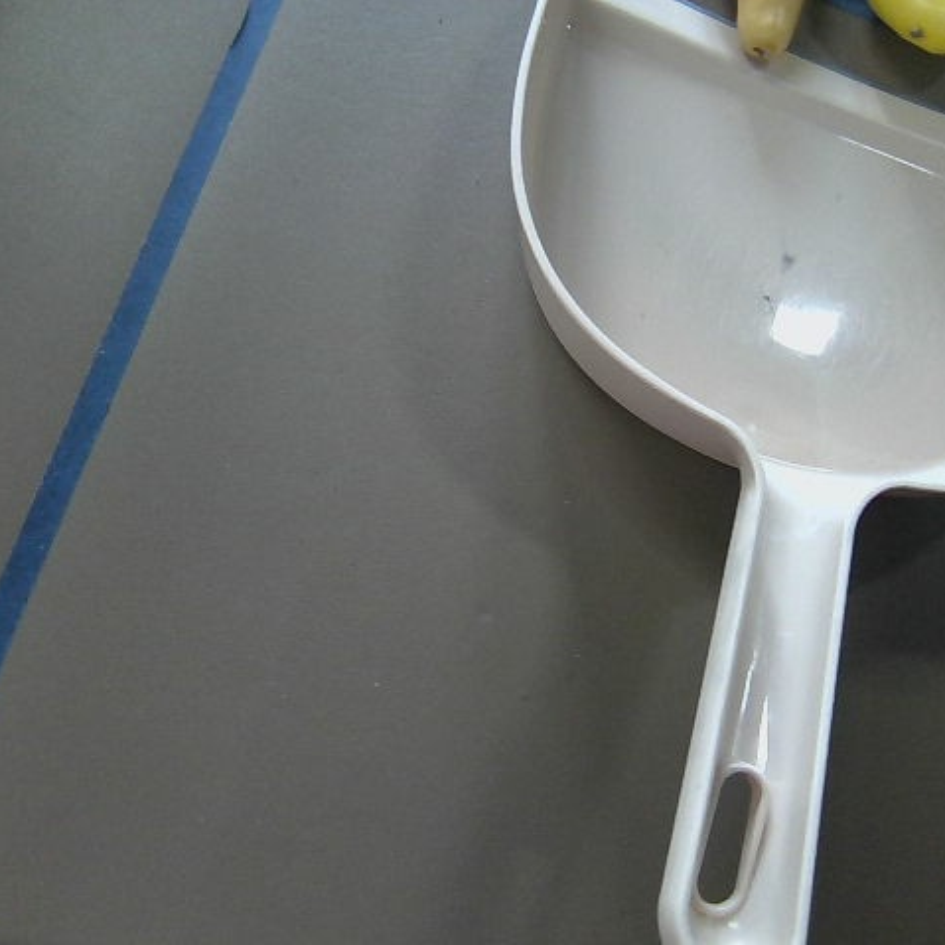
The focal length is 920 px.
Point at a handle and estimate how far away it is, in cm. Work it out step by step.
Pixel: (766, 707)
Opposite edges: (699, 701), (828, 719)
Span in the image = √((828 − 699)² + (719 − 701)²) = 130 px
True span ≈ 3.1 cm
Depth = focal length × true span ÷ span in the image = 920 × 3.1 ÷ 130 = 21.9 cm
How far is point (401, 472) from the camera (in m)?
0.293
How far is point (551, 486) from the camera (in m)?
0.298
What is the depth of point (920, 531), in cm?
31.3
